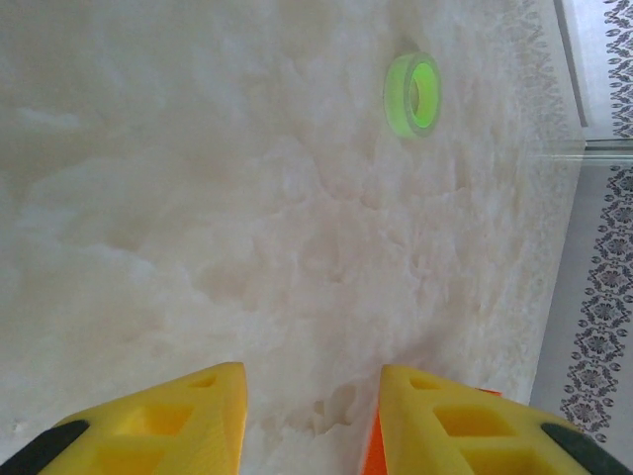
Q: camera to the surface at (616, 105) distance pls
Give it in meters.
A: 0.609 meters.
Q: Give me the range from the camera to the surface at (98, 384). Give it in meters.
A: 0.120 meters.
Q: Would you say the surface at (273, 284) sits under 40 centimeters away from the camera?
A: Yep.
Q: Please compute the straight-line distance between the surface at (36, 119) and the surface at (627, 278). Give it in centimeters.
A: 85.3 centimeters.
